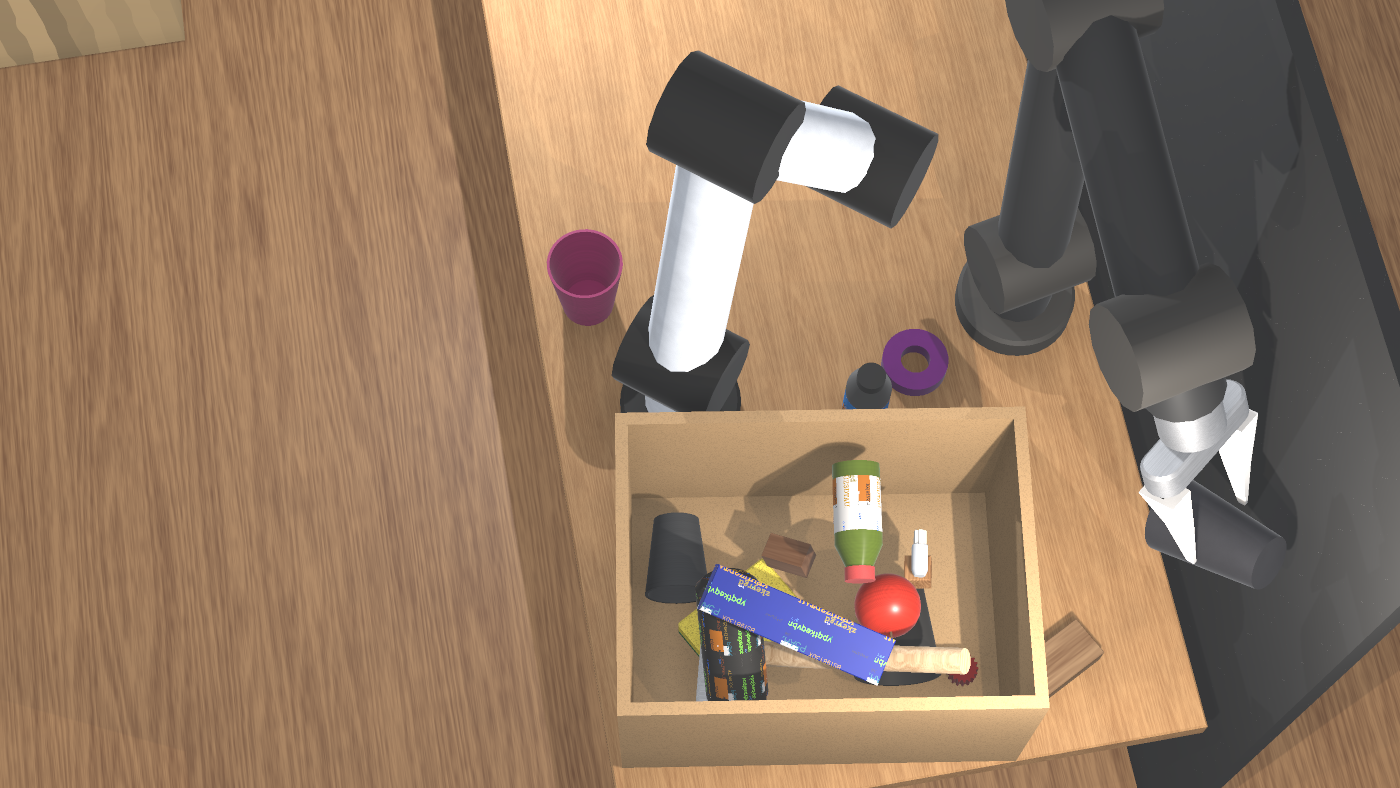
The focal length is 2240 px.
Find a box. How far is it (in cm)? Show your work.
Position in the image: (796, 624)
Opposite edges: (707, 586), (885, 662)
Apparent size = √((885 - 707)² + (662 - 586)²) = 194 px
True size ≈ 18.3 cm
Distance from the camera = focal length × true size / apparent size = 2240 × 18.3 / 194 = 211.3 cm
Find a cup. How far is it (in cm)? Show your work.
Position in the image: (585, 274)
Opposite edges: (571, 232), (607, 317)
Apparent size = √((607 - 571)² + (317 - 232)²) = 92 px
True size ≈ 9.9 cm
Distance from the camera = focal length × true size / apparent size = 2240 × 9.9 / 92 = 241.0 cm
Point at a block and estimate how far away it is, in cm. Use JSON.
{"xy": [788, 555], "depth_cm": 228.6}
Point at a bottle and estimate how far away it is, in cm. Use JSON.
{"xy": [868, 388], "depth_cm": 231.5}
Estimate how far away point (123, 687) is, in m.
2.949
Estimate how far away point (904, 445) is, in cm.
224.2
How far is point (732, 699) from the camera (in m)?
2.194
